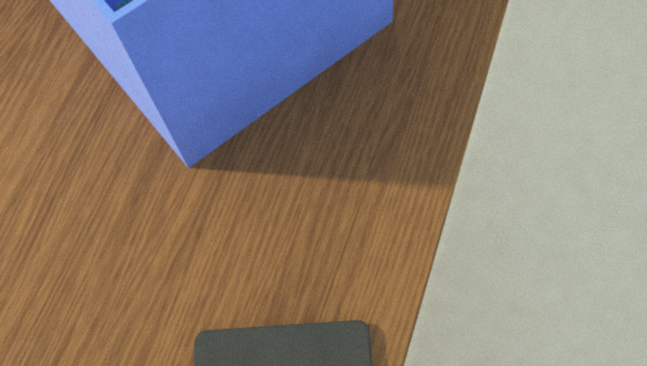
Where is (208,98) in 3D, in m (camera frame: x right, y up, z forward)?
(-0.100, 0.073, 0.599)

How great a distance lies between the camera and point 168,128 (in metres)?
0.59

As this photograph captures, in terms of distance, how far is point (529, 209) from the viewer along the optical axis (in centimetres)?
153.5

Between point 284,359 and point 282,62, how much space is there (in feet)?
0.87

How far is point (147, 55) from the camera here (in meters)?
0.51

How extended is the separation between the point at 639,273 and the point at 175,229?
1.16m

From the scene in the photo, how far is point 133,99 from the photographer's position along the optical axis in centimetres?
68.4

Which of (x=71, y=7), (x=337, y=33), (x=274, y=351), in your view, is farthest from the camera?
(x=337, y=33)

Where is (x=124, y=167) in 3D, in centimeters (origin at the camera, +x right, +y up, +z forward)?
(-19.2, 1.5, 66.4)

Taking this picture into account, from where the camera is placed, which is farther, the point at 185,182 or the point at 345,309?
the point at 185,182

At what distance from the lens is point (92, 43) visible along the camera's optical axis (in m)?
0.66

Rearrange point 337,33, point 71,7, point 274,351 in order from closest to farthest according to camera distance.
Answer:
point 274,351
point 71,7
point 337,33

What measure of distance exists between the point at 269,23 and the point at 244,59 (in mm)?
38

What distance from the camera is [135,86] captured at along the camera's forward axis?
23.17 inches

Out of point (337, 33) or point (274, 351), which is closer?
point (274, 351)

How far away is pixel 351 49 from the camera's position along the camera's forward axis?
705mm

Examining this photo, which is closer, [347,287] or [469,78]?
[347,287]

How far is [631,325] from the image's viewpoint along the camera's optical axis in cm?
141.6

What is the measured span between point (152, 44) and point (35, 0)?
0.34 meters

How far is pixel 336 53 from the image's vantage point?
0.69 m

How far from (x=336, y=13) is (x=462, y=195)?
0.99m

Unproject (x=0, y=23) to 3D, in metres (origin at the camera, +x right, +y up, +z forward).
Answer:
(-0.350, 0.173, 0.747)

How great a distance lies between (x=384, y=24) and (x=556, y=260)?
0.95 metres
